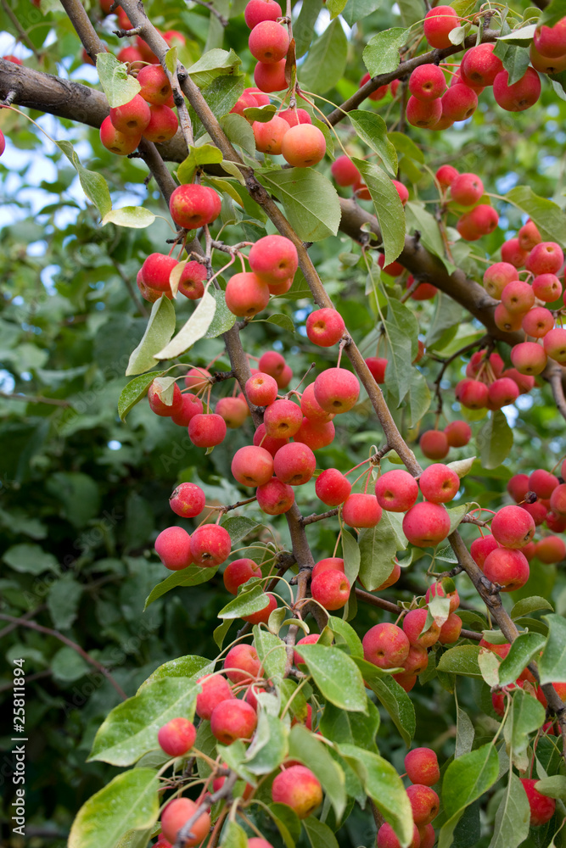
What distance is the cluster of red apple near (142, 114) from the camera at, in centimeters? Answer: 50.7 cm
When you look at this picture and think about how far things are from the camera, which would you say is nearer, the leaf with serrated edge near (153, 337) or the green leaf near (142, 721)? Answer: The green leaf
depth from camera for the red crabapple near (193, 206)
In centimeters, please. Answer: 46.6 cm
